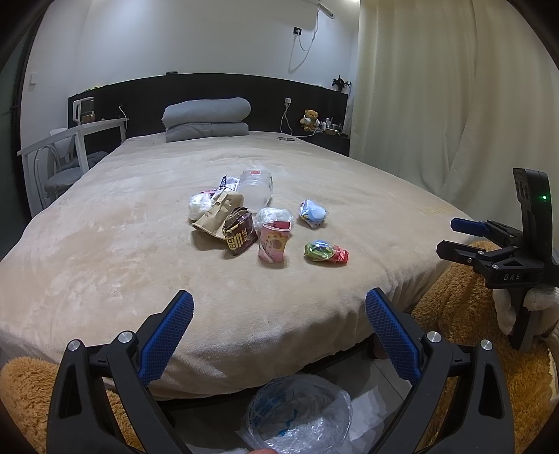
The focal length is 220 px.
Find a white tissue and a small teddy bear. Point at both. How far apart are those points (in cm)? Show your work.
White tissue: pixel (266, 215), depth ≈ 33.8 cm
Small teddy bear: pixel (309, 122), depth ≈ 205.2 cm
Difference across the image ≈ 119.3 cm
Depth difference = 205.2 - 33.8 = 171.4 cm
Total distance = sqrt(difference across the image^2 + depth difference^2) = sqrt(119.3^2 + 171.4^2) = 208.8 cm
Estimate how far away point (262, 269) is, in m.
0.306
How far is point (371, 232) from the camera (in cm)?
42.6
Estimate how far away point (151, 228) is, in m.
0.339
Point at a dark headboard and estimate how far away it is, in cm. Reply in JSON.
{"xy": [144, 100], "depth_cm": 137.5}
